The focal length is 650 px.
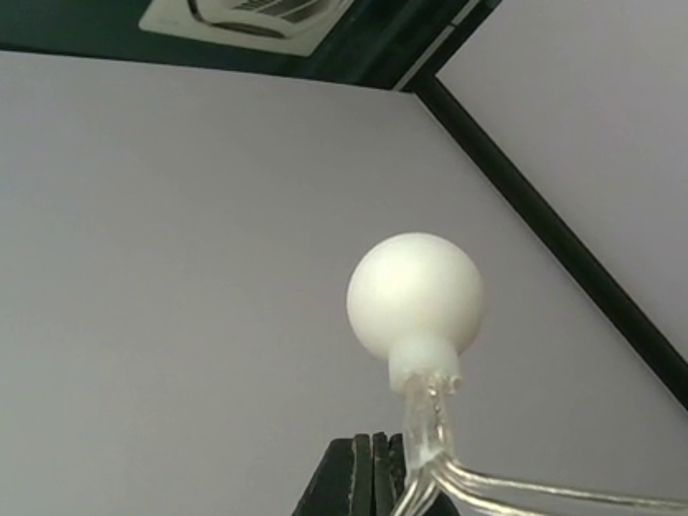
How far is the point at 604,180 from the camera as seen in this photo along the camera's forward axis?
737 mm

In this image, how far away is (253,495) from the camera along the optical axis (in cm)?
29.3

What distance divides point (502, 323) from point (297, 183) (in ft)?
0.72

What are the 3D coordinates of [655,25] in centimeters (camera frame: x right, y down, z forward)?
(34.1, -25.4, 68.0)

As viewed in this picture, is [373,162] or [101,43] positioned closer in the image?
[373,162]

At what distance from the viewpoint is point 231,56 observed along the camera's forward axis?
8.274 ft

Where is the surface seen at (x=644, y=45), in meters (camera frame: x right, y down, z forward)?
(0.332, -0.235, 0.690)

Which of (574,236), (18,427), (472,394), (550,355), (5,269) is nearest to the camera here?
(18,427)

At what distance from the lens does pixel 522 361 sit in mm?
542

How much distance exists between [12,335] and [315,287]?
194 millimetres

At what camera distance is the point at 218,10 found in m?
2.21

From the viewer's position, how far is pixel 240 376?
333mm

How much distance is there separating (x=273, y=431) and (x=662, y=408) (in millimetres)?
517

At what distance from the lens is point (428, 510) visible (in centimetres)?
6.8

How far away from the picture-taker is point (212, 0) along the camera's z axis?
7.066 ft

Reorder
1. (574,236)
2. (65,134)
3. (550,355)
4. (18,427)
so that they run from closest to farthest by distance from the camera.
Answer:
(18,427)
(65,134)
(550,355)
(574,236)

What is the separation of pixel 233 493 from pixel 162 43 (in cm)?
231.1

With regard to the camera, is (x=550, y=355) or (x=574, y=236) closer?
(x=550, y=355)

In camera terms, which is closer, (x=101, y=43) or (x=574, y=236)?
(x=574, y=236)

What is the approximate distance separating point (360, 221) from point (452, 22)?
10.128 ft

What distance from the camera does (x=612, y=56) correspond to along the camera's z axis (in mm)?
709

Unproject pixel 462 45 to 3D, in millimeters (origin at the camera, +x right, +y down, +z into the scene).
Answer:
(150, -268, 799)

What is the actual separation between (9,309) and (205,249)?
0.400 ft
